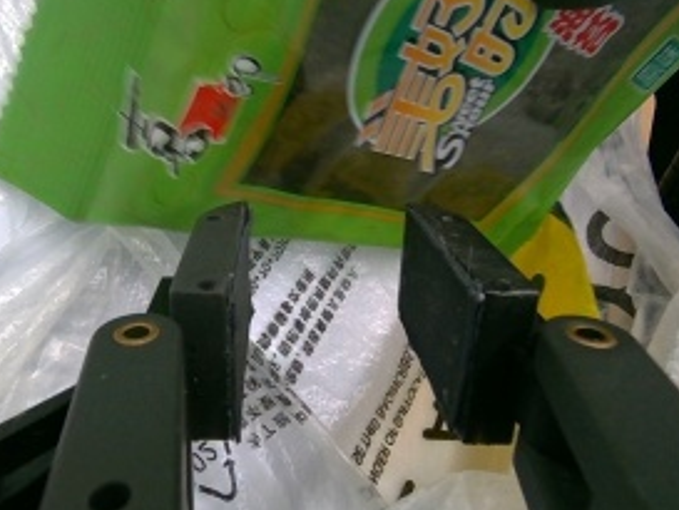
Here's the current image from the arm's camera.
Of the point at (x=317, y=250) and the point at (x=657, y=441), the lower depth value goes to the point at (x=657, y=441).
Of the point at (x=600, y=279) and the point at (x=317, y=342), the camera is farther from the point at (x=600, y=279).
Depth comparison of the point at (x=543, y=401) and the point at (x=431, y=120): the farther is the point at (x=431, y=120).
